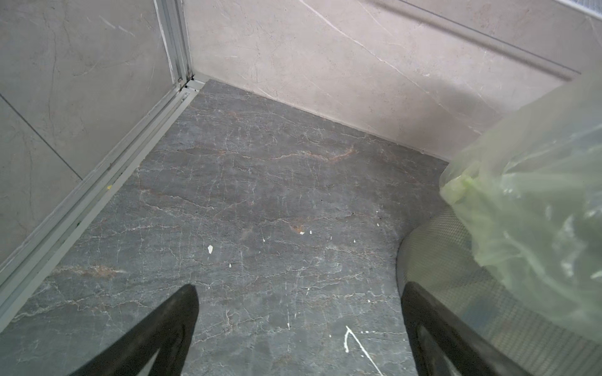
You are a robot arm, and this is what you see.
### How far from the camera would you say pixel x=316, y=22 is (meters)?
0.379 meters

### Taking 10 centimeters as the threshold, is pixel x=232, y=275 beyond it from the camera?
Yes

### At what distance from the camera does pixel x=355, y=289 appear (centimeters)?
29.8 centimeters

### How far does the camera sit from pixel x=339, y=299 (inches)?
11.3 inches

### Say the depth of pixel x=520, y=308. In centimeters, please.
18.5 centimeters

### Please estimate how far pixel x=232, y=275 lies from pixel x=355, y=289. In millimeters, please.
171 millimeters

